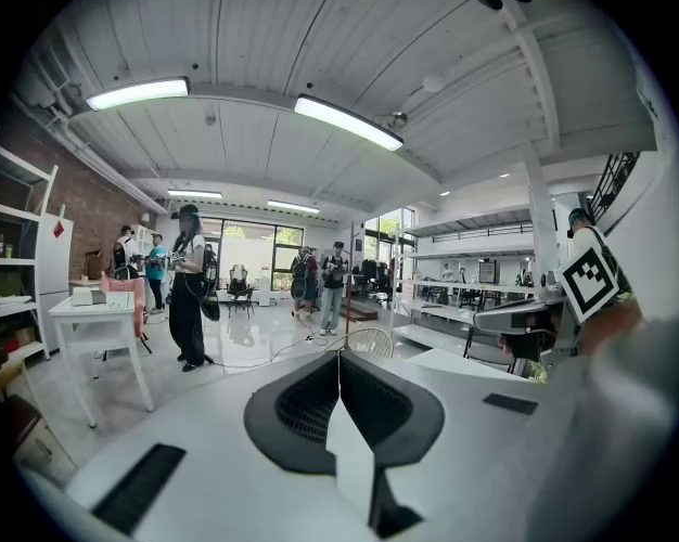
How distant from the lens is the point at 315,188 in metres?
3.35

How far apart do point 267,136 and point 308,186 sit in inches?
61.28

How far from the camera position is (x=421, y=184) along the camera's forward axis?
274.7 cm

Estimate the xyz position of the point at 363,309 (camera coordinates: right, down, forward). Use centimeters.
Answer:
(64.8, 102.8, 425.6)

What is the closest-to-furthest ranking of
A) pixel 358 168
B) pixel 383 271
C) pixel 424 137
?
pixel 424 137 → pixel 358 168 → pixel 383 271

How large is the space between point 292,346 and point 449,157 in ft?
12.40

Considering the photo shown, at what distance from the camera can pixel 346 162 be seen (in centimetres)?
242.4

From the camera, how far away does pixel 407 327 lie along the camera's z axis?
2787 millimetres

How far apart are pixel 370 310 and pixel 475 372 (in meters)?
3.82

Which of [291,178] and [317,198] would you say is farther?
[317,198]

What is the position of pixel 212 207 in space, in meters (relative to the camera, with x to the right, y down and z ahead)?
(-3.667, -1.837, 3.853)

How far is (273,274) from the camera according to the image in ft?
16.14

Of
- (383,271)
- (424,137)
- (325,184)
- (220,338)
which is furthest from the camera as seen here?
(383,271)

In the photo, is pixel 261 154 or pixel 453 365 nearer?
pixel 453 365

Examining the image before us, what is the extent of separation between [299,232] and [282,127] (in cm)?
355.9

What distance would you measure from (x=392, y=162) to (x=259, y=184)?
2.51 m

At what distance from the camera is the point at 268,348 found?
2137 millimetres

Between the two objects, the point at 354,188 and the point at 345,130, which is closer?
the point at 345,130

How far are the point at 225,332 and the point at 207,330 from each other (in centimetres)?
34.9

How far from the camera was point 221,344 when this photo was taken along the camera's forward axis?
2001 millimetres

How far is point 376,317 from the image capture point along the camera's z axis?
4.01 m

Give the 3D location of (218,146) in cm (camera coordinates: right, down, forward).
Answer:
(-186.6, -192.6, 182.4)

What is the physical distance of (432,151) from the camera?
6.243ft
